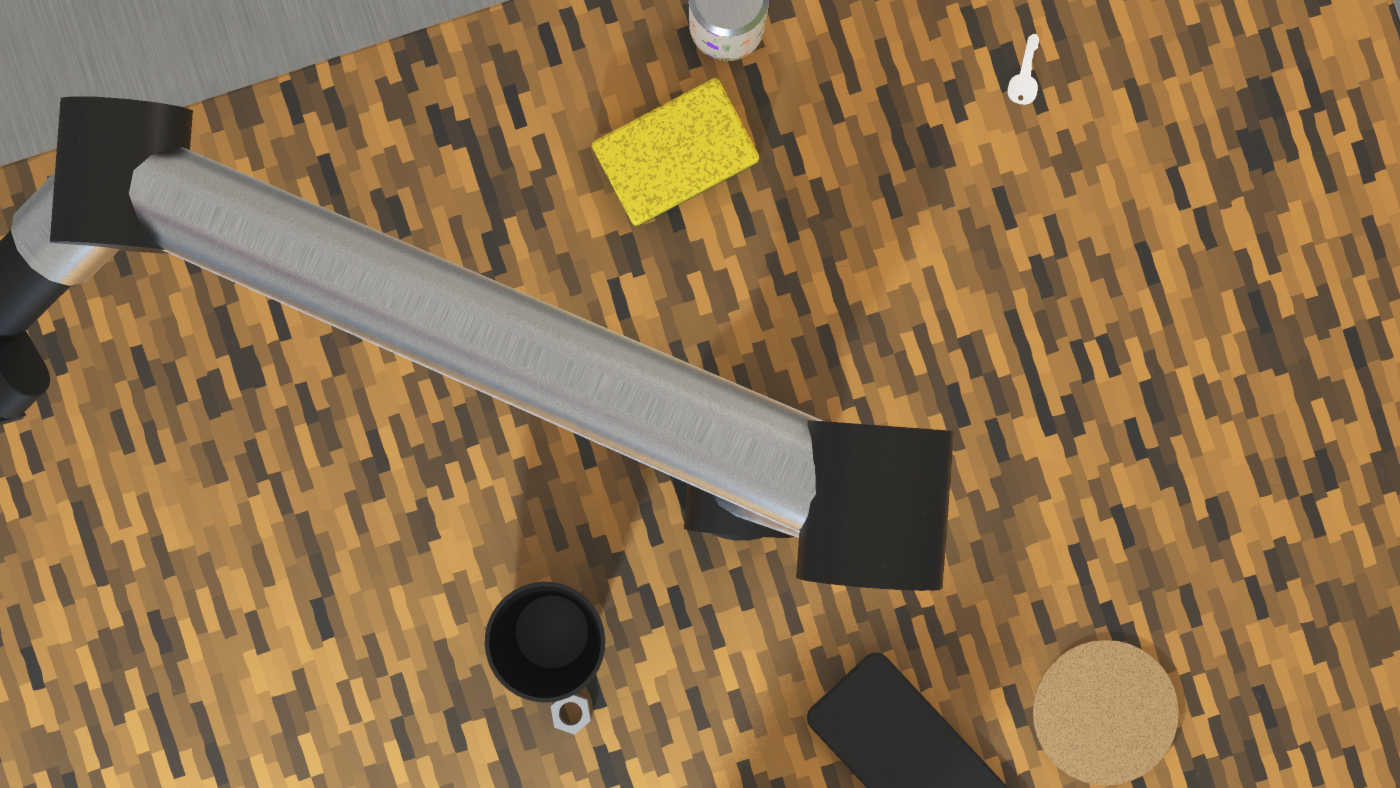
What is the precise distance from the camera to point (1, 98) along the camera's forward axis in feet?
8.99

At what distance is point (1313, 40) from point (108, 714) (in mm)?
970

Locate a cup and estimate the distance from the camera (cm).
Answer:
[545, 642], 187.6 cm

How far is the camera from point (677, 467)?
135.2cm

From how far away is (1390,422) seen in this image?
188.0 cm

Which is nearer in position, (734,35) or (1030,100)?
(734,35)

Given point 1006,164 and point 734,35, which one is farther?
point 1006,164

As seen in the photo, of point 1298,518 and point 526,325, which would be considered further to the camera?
point 1298,518

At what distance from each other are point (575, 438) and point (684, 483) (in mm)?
90

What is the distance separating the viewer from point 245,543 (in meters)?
1.88

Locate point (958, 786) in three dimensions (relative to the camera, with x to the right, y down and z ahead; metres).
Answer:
(0.181, 0.274, 1.871)

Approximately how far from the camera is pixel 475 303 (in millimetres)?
1386

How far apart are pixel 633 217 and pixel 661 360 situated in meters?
0.50

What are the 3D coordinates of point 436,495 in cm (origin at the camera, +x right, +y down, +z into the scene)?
(-18.5, 7.1, 188.0)

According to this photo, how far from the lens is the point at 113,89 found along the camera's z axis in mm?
2740

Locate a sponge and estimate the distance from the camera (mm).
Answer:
(675, 152), 1856 mm

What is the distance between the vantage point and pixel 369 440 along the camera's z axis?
1880mm

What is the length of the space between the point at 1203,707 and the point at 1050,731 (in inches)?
4.30

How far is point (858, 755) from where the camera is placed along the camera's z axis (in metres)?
1.87
